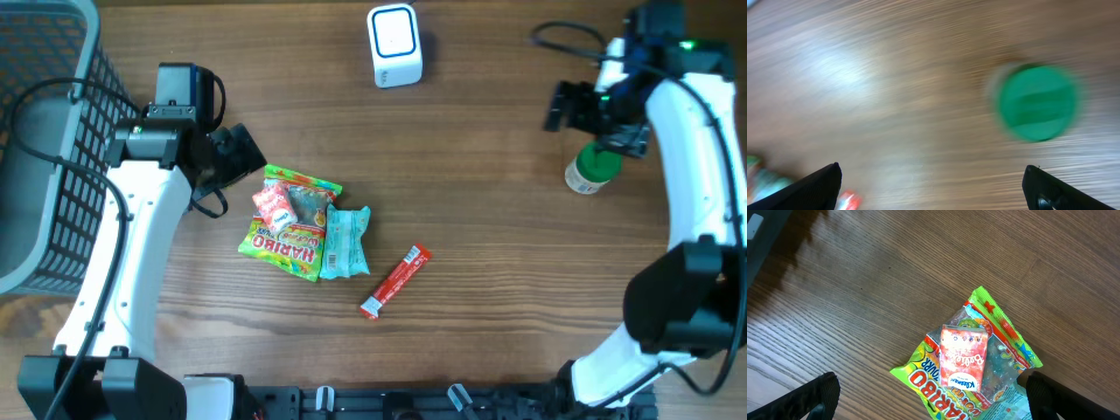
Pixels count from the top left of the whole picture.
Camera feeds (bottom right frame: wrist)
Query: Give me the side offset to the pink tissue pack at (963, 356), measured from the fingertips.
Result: Right 3.4 centimetres.
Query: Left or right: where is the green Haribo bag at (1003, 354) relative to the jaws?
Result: Right.
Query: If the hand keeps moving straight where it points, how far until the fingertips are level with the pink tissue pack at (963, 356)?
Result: Roughly 9.8 centimetres.
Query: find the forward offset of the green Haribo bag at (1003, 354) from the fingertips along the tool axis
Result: Roughly 12.0 centimetres.
